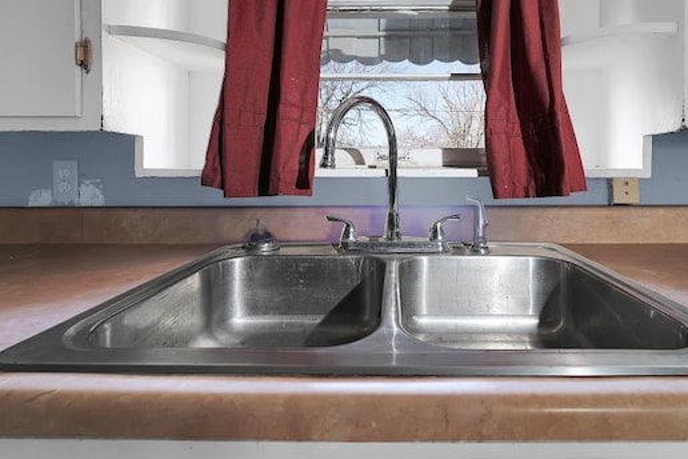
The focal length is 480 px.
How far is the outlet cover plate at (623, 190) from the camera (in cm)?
133.6
